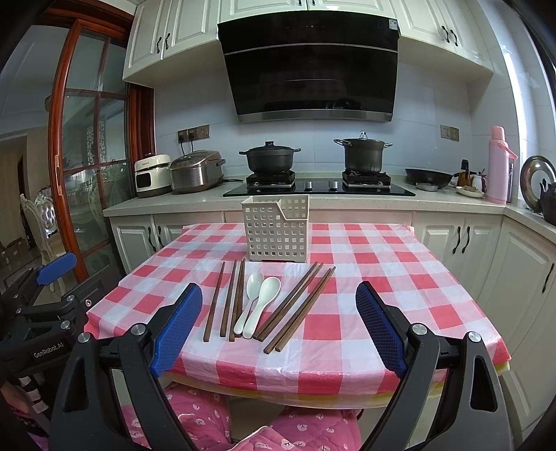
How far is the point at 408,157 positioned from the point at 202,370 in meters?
1.462

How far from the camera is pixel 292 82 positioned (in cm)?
93.8

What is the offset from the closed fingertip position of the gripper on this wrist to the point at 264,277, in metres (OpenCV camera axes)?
(-0.033, 0.067, 0.322)

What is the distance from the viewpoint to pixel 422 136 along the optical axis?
1.075 metres

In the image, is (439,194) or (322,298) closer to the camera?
(322,298)

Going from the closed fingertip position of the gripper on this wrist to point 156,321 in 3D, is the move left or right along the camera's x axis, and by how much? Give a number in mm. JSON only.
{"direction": "left", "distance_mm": 56}

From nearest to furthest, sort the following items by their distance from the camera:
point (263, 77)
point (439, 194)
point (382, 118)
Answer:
point (439, 194)
point (263, 77)
point (382, 118)

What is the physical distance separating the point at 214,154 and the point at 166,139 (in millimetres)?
585

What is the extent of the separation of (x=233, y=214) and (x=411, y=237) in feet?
2.114

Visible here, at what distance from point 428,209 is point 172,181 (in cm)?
121.4

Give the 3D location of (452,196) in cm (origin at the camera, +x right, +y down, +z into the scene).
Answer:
(79.5, -14.9, 73.7)

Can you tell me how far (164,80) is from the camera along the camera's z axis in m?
1.111

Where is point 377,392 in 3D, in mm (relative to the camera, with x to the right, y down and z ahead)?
(136, 228, 211)

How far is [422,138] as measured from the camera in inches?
42.50

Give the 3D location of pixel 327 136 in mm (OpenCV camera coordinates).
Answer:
(294, -563, 1196)

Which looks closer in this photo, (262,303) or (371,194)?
(262,303)

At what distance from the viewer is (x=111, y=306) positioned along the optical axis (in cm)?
33.6

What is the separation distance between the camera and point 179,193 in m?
1.078

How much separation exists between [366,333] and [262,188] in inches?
31.30

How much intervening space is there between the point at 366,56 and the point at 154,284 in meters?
1.278

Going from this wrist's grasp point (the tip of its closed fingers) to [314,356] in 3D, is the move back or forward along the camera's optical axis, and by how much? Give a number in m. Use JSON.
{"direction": "forward", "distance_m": 0.121}

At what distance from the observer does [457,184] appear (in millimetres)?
891

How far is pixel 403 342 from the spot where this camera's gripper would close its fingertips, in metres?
0.080

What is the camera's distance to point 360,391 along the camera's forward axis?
21.3cm

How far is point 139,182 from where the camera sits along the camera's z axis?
3.456ft

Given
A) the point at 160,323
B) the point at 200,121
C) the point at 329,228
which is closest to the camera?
the point at 160,323

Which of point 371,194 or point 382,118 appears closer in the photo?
point 371,194
